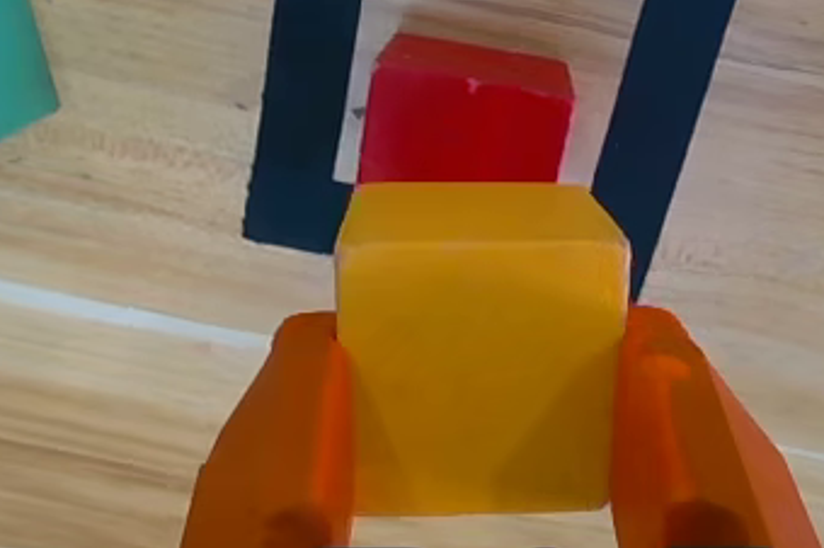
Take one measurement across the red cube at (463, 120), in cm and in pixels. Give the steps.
Real size ~ 4.0 cm
Edge pixels: (366, 105), (567, 137)
Apparent size = sqrt((567 - 366)**2 + (137 - 105)**2) = 204 px
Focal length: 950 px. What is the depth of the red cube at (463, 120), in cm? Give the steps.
Depth = focal length * real size / apparent size = 950 * 4.0 / 204 = 18.6 cm
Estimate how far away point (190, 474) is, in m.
0.27
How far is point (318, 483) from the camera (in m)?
0.11
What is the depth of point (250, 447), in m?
0.11
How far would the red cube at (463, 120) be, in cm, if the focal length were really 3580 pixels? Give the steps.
Depth = focal length * real size / apparent size = 3580 * 4.0 / 204 = 70.2 cm
